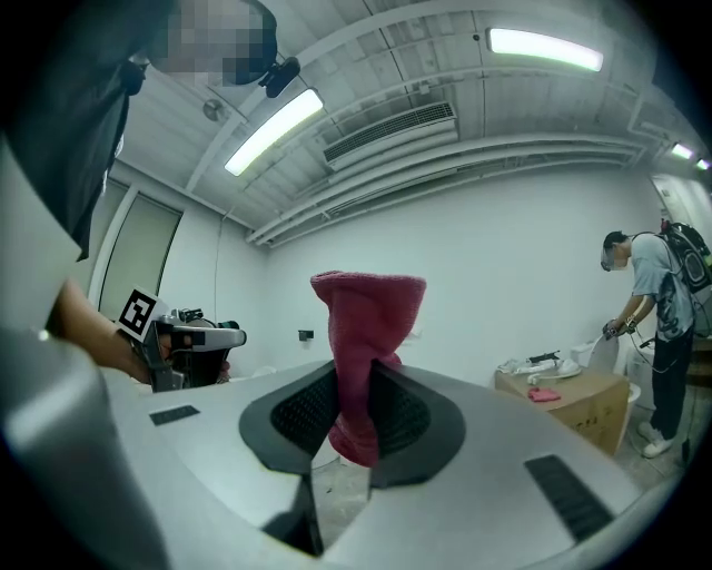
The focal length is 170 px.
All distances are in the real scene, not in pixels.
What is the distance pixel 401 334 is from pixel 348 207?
2.161m

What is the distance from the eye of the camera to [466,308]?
1.248 m

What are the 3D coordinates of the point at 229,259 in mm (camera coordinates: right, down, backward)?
(-1923, -309, -2195)

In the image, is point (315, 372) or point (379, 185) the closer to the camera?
point (315, 372)

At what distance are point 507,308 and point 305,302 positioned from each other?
214.1 centimetres

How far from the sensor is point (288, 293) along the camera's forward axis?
2.292 meters

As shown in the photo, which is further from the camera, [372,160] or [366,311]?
[372,160]

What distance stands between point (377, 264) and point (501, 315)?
123.8 centimetres

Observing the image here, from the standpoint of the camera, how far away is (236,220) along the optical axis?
7.144 ft

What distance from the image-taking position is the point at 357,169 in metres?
1.489

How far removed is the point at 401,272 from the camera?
1.600 metres

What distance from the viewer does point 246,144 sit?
3.499ft

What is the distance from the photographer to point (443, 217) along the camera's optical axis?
4.953 ft

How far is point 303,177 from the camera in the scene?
1848mm

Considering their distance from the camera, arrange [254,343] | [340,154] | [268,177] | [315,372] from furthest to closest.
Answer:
1. [254,343]
2. [268,177]
3. [340,154]
4. [315,372]

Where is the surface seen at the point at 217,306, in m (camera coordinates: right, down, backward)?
(-1.918, 0.367, -1.922)

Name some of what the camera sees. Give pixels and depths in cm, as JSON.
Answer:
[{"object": "pink cloth", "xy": [366, 335], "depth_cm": 9.5}]

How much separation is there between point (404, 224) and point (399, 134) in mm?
872
